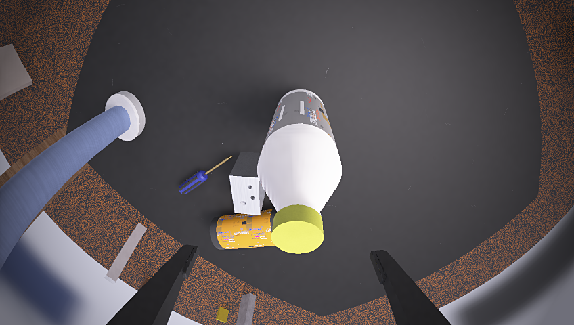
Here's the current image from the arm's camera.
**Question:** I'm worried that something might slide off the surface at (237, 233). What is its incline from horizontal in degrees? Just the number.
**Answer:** 40

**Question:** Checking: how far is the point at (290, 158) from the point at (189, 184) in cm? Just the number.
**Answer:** 28.1

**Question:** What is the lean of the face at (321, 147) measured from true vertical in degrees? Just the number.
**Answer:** 26

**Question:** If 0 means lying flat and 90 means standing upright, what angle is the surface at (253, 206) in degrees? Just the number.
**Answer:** 0

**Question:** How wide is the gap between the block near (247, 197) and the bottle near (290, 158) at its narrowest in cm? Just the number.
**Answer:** 5.1

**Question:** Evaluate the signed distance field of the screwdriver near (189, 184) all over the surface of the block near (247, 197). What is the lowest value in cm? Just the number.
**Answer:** 1.1

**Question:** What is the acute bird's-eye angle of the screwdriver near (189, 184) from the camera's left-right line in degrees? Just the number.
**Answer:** 34

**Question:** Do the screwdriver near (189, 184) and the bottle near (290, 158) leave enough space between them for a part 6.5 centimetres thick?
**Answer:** yes

